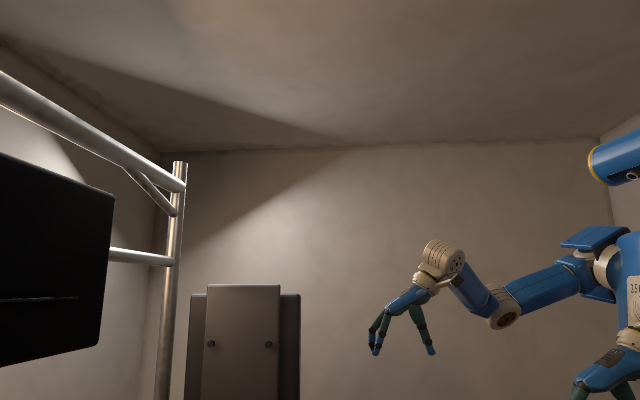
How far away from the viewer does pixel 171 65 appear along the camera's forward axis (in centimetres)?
230.8

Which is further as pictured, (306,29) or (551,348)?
(551,348)

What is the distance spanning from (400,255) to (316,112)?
142.8 centimetres

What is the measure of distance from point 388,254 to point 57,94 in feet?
8.93

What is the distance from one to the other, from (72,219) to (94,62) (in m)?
1.57

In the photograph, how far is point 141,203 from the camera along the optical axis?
11.302ft

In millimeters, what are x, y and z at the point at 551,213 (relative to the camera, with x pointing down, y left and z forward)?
(116, -1996, 3322)

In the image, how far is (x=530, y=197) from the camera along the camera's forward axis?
11.049 ft

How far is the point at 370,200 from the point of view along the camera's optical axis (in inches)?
137.57

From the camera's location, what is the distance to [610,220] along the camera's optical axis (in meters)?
3.26

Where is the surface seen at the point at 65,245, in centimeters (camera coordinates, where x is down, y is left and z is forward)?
(12.9, 72.2, 109.4)

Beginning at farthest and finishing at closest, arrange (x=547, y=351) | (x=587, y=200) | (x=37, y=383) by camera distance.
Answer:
(x=587, y=200), (x=547, y=351), (x=37, y=383)

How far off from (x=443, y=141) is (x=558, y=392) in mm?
2231

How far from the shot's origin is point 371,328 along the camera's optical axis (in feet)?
2.75

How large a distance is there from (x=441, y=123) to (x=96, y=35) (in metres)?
2.44

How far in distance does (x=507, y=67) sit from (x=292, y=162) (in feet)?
6.45

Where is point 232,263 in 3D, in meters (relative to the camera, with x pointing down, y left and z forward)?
(0.574, 0.791, 3.485)

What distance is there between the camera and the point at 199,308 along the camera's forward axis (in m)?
2.06

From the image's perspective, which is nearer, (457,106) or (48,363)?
(48,363)

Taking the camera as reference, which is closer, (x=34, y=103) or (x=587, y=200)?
(x=34, y=103)

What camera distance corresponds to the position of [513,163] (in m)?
3.45

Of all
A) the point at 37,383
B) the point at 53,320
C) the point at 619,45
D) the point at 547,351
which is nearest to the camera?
the point at 53,320

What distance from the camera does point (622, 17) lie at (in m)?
1.90
